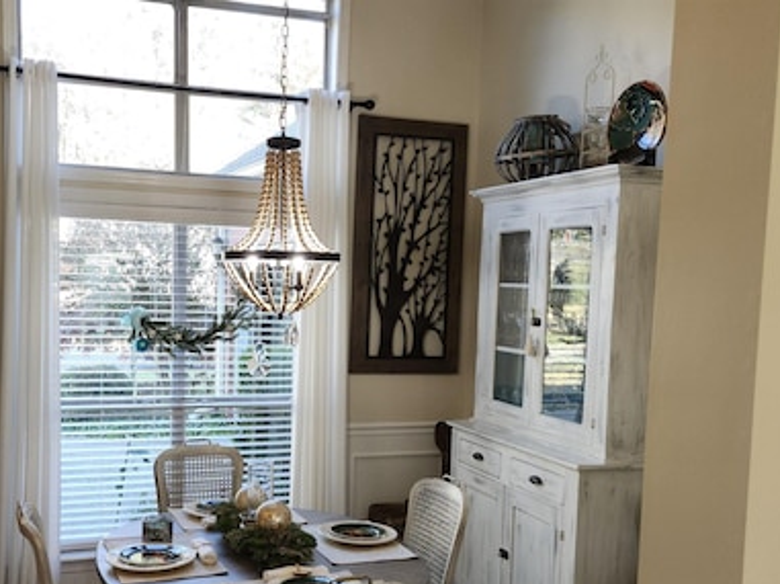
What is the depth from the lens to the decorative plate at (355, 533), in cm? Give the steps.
Edge pixels: (321, 532), (398, 535)
Actual span across the view ~ 29.7 cm
Span in the image = sqrt((398 - 321)**2 + (535 - 532)**2) = 77 px
Focal length ~ 880 px
Depth = focal length * actual span / span in the image = 880 * 29.7 / 77 = 339.4 cm
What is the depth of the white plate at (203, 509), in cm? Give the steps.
Edge pixels: (183, 512), (230, 507)
Actual span across the view ~ 19.5 cm
Span in the image = sqrt((230 - 183)**2 + (512 - 507)**2) = 47 px
Depth = focal length * actual span / span in the image = 880 * 19.5 / 47 = 365.1 cm
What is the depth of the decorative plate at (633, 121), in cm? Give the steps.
Edge pixels: (638, 81), (638, 163)
Actual span across the view ~ 33.2 cm
Span in the image = 163 - 81 = 82 px
Depth = focal length * actual span / span in the image = 880 * 33.2 / 82 = 356.3 cm
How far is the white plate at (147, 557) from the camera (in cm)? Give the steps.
Edge pixels: (109, 557), (195, 557)
Actual span across the view ~ 29.6 cm
Span in the image = 195 - 109 = 86 px
Depth = focal length * actual span / span in the image = 880 * 29.6 / 86 = 302.9 cm
